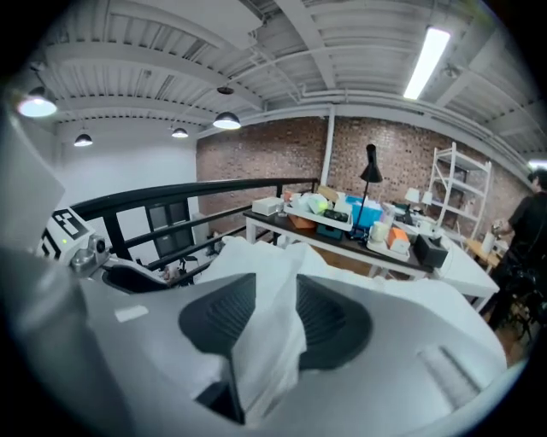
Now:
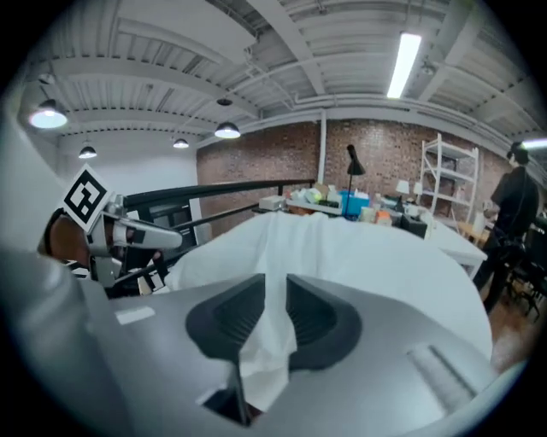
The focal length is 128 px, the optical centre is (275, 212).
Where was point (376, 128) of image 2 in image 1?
[387, 129]
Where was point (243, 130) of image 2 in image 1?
[245, 121]
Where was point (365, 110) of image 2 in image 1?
[376, 109]
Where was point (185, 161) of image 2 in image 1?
[184, 152]
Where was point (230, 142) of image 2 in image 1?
[231, 133]
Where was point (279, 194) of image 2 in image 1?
[278, 195]
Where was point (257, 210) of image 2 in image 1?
[251, 214]
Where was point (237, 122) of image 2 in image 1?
[239, 113]
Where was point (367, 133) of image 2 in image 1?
[377, 134]
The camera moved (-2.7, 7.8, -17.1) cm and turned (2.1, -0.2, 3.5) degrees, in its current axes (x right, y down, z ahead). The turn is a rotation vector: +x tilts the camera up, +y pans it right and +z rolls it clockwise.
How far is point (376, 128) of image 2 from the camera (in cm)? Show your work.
Match in image 1: (387, 129)
Lens distortion: too large to triangulate
Depth: about 192.3 cm
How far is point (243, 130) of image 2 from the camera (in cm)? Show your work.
Match in image 1: (245, 121)
Lens distortion: too large to triangulate
Depth: about 358.9 cm
